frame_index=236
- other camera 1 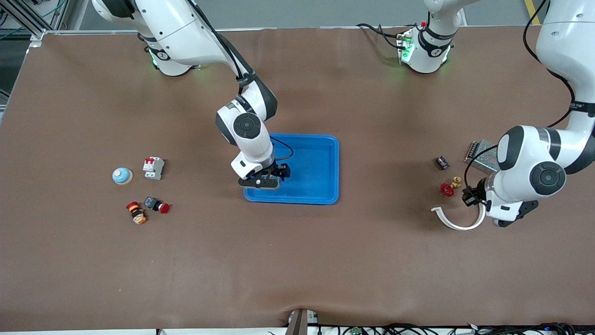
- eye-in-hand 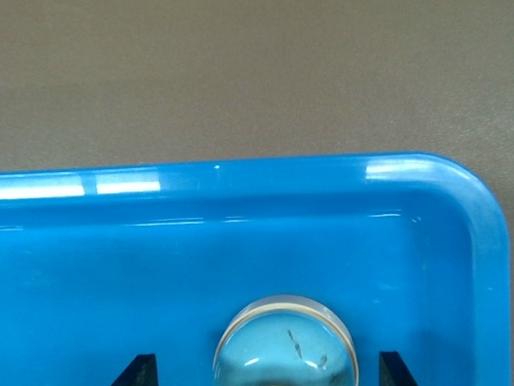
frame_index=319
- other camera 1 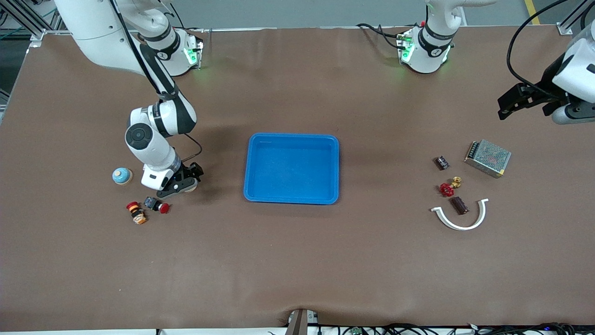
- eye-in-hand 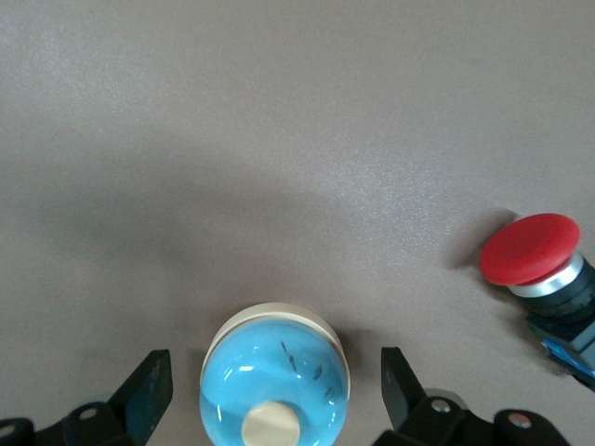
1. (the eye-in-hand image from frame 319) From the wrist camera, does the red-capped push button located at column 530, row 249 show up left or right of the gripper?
right
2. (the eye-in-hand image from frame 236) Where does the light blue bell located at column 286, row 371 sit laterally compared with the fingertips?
right 8 mm
